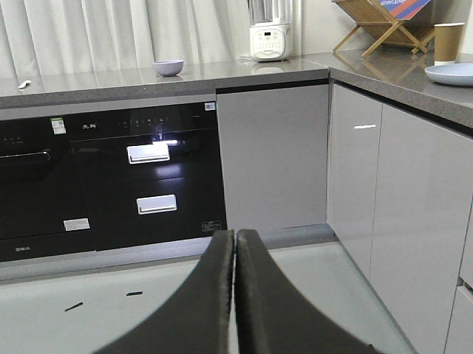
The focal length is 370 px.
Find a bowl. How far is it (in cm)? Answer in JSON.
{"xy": [169, 67], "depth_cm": 150.0}
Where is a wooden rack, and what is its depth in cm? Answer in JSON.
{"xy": [378, 26], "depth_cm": 170.3}
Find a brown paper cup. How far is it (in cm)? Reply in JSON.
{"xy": [448, 43], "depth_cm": 107.4}
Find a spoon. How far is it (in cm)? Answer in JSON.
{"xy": [24, 84], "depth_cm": 156.1}
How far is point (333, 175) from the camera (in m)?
1.532
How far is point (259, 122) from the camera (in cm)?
149.7
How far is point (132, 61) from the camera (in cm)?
196.8
